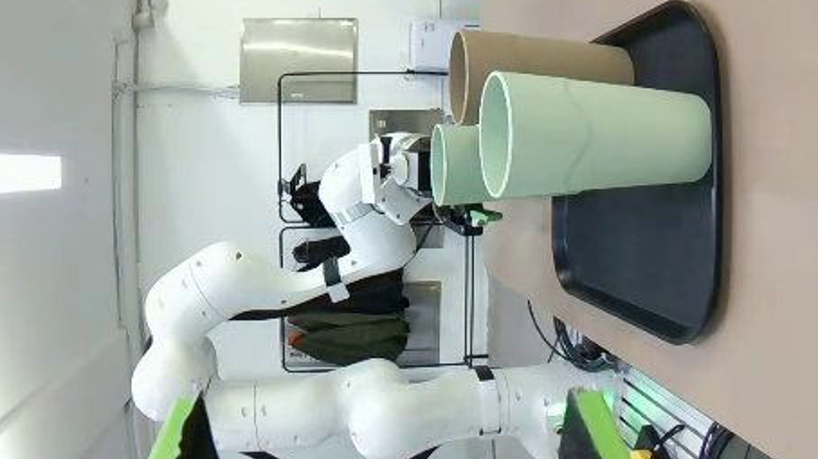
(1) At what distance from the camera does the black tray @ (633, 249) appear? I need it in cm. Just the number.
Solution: 55.6
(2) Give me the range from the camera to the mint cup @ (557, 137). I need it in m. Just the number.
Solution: 0.399
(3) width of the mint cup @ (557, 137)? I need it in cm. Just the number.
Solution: 7.0
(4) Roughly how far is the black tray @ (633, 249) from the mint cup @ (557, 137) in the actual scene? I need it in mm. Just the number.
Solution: 211
